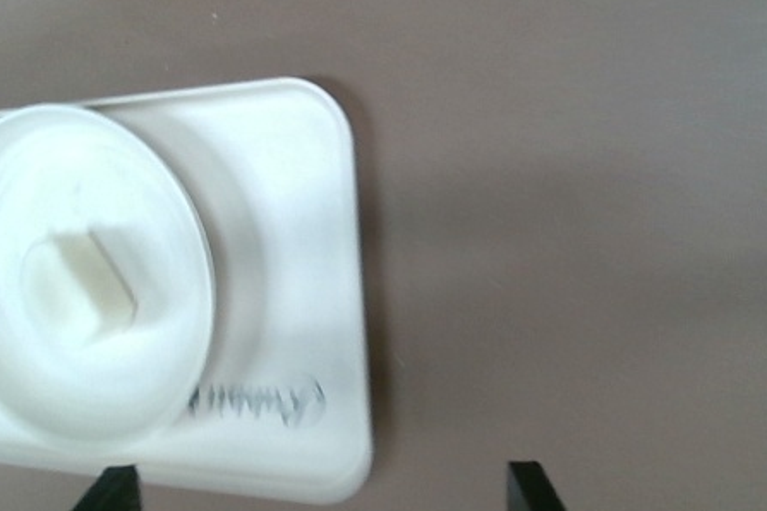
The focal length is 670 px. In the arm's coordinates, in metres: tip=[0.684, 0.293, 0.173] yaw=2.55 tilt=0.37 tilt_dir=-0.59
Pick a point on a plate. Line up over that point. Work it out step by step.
Plate: pixel (2, 336)
Where the gripper would land: (470, 318)
Gap right in the image ≈ -0.303 m
Gap up in the image ≈ -0.033 m
Image right, in the arm's axes = (cos(yaw), sin(yaw)) = (cos(2.55), sin(2.55)) = (-0.830, 0.558)
Image up, in the arm's axes = (-sin(yaw), cos(yaw)) = (-0.558, -0.830)
Move = gap right · image right + gap up · image up = -0.303 · (-0.830, 0.558) + (-0.033) · (-0.558, -0.830) = (0.270, -0.142) m
Goal = tip + move = (0.684, 0.293) + (0.270, -0.142) = (0.954, 0.151) m
Length of the move = √(0.270² + (-0.142)²) = 0.305 m
Lined up before moving (within 0.02 m)? 0.305 ≥ 0.02, so no
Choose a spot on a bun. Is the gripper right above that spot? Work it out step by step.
Bun: pixel (79, 282)
Where the gripper would land: (470, 318)
Gap right in the image ≈ -0.209 m
Gap up in the image ≈ 0.014 m
Image right, in the arm's axes = (cos(yaw), sin(yaw)) = (cos(2.55), sin(2.55)) = (-0.830, 0.558)
Image up, in the arm's axes = (-sin(yaw), cos(yaw)) = (-0.558, -0.830)
Move = gap right · image right + gap up · image up = -0.209 · (-0.830, 0.558) + 0.014 · (-0.558, -0.830) = (0.166, -0.128) m
Goal = tip + move = (0.684, 0.293) + (0.166, -0.128) = (0.850, 0.165) m
Length of the move = √(0.166² + (-0.128)²) = 0.210 m
Lined up (within 0.02 m)? 0.210 ≥ 0.02, so no
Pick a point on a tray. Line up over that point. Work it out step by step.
Tray: pixel (302, 220)
Where the gripper would land: (470, 318)
Gap right in the image ≈ -0.087 m
Gap up in the image ≈ 0.047 m
Image right, in the arm's axes = (cos(yaw), sin(yaw)) = (cos(2.55), sin(2.55)) = (-0.830, 0.558)
Image up, in the arm's axes = (-sin(yaw), cos(yaw)) = (-0.558, -0.830)
Move = gap right · image right + gap up · image up = -0.087 · (-0.830, 0.558) + 0.047 · (-0.558, -0.830) = (0.046, -0.088) m
Goal = tip + move = (0.684, 0.293) + (0.046, -0.088) = (0.730, 0.205) m
Length of the move = √(0.046² + (-0.088)²) = 0.099 m
Lined up before moving (within 0.02 m)? 0.099 ≥ 0.02, so no
